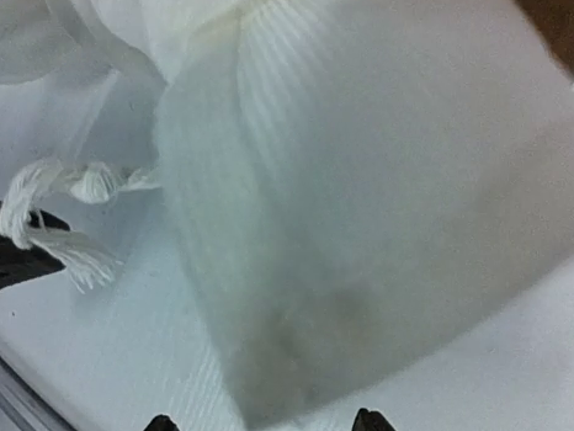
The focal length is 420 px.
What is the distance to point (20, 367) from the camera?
0.225 m

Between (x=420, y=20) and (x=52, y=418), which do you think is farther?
(x=52, y=418)

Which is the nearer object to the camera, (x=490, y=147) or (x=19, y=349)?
(x=490, y=147)

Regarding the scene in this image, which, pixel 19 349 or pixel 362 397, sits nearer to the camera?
pixel 362 397

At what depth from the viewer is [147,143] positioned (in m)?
0.220

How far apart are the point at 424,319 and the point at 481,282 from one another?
1.07 inches

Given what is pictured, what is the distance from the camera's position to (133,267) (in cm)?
20.8

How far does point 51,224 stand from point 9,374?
205mm

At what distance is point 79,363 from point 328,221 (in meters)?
0.161

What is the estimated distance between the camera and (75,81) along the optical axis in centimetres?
25.1

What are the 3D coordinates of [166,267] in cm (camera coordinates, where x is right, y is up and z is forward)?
(-5.9, -2.6, 20.2)

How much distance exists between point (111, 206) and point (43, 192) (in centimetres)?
14.1

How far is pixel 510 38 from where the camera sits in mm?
157

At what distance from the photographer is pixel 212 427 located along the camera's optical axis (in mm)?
180

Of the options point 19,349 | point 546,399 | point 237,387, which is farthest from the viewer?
point 19,349

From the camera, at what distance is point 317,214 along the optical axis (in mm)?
171

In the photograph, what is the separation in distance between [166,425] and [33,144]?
24.5 centimetres

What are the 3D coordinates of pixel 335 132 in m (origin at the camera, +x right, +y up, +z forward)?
(0.020, 0.034, 0.169)

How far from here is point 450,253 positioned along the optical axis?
158 millimetres

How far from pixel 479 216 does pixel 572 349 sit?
6.9 cm

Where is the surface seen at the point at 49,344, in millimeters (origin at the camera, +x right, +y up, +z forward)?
(-142, -77, 219)

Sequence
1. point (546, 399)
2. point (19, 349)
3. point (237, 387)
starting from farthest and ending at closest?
point (19, 349) → point (237, 387) → point (546, 399)

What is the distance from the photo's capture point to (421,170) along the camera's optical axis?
0.526ft
